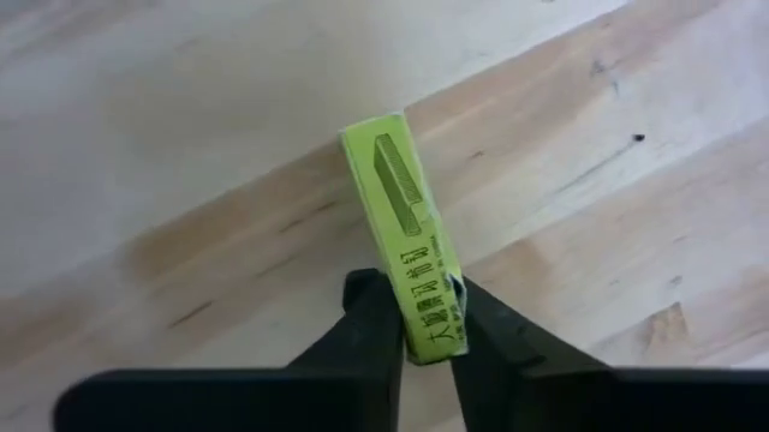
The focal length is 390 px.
Q1. How long is the yellow-green staple box seen at <406, 240> please?
A1. 2.0 inches.

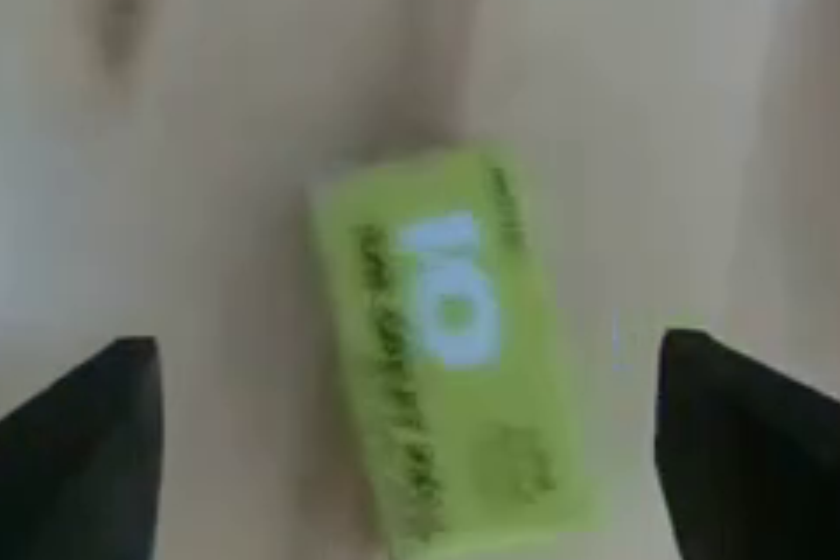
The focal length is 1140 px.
Q2. How long is the green box seen at <449, 400> please?
A2. 2.0 inches.

